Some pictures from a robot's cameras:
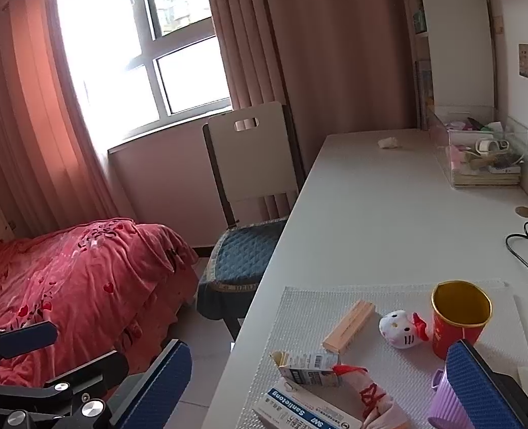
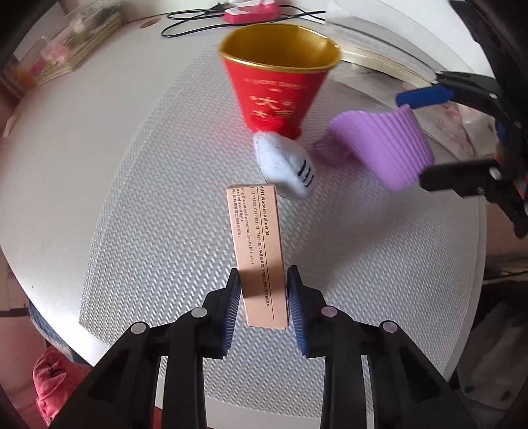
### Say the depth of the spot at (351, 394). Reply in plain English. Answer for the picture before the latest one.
It's 294 mm away.

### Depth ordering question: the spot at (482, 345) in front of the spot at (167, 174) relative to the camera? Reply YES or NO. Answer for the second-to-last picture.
YES

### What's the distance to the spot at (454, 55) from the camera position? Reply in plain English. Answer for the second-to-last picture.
Roughly 705 mm from the viewpoint.

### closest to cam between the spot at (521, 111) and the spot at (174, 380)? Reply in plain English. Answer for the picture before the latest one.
The spot at (174, 380).

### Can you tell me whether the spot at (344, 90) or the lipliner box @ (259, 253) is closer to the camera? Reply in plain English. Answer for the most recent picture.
I'd say the lipliner box @ (259, 253).

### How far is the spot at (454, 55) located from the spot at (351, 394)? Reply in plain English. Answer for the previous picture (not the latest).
Roughly 887 mm.

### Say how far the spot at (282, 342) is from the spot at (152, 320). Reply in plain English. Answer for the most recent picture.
The distance is about 103 mm.

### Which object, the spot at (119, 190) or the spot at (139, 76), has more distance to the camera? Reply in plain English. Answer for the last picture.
The spot at (139, 76) is further.

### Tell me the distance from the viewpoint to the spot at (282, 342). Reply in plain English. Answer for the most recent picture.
Depth: 134 mm.

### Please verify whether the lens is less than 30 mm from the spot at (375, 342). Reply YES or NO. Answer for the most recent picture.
NO

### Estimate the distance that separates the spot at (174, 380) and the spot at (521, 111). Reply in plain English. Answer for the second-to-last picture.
Somewhere around 873 mm.

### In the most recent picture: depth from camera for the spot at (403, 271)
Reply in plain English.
Approximately 141 mm.

